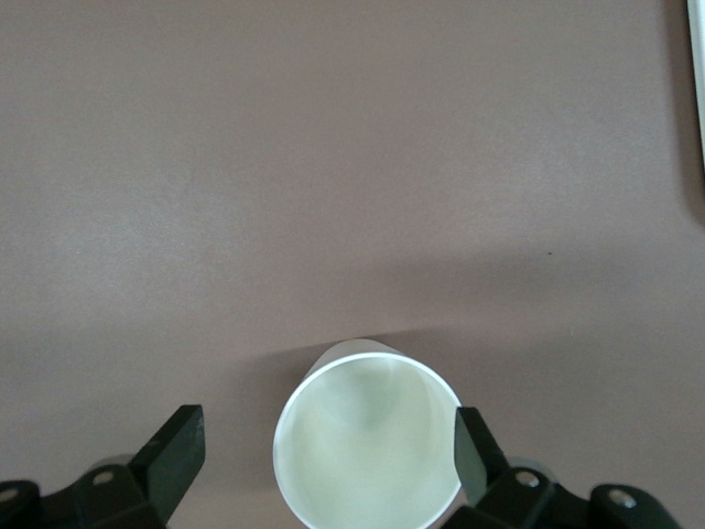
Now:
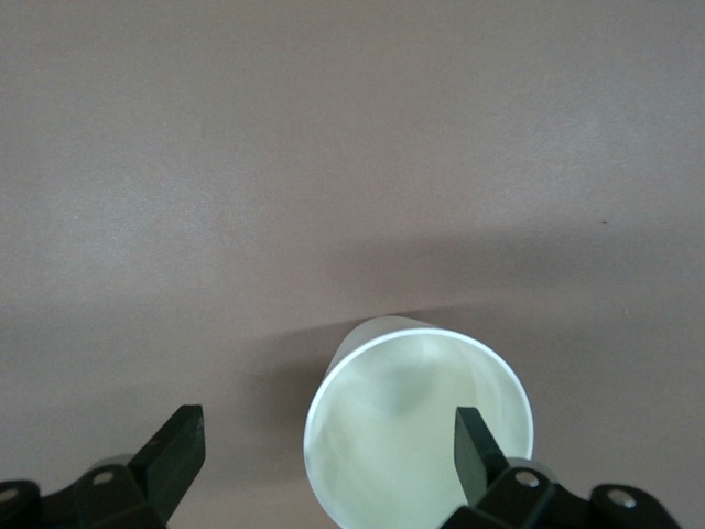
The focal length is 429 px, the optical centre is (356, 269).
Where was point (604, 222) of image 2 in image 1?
[549, 253]
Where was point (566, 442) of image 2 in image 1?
[521, 453]
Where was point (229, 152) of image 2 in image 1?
[215, 194]
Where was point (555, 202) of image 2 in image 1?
[506, 236]
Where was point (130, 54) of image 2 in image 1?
[129, 110]
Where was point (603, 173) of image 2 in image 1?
[547, 210]
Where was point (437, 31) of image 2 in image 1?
[398, 88]
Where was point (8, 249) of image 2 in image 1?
[16, 281]
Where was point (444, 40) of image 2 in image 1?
[404, 96]
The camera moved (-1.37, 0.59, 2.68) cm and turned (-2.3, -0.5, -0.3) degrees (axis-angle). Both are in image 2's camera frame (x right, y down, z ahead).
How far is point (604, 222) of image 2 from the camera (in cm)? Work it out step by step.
Match in image 1: (549, 253)
Lens distortion: small
Corrected for the turn = (549, 253) rotated by (2.3, 0.5, 0.3) degrees = (554, 237)
Disparity in x = 554 − 604 = -50 px
Pixels from centre = 554 − 356 = 198 px
Depth = (focal length × move right − pixels from centre × move ahead) / disparity = (429 × (-1.37) − 198 × 2.68) / (-50) = (-587.73 − 530.64) / (-50) = -1118.37 / (-50) = 22.4 cm
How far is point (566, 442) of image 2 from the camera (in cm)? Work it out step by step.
Match in image 1: (521, 453)
Lens distortion: small
Corrected for the turn = (521, 453) rotated by (2.3, 0.5, 0.3) degrees = (522, 434)
Disparity in x = 522 − 566 = -44 px
Pixels from centre = 522 − 356 = 166 px
Depth = (focal length × move right − pixels from centre × move ahead) / disparity = (429 × (-1.37) − 166 × 2.68) / (-44) = (-587.73 − 444.88) / (-44) = -1032.61 / (-44) = 23.5 cm
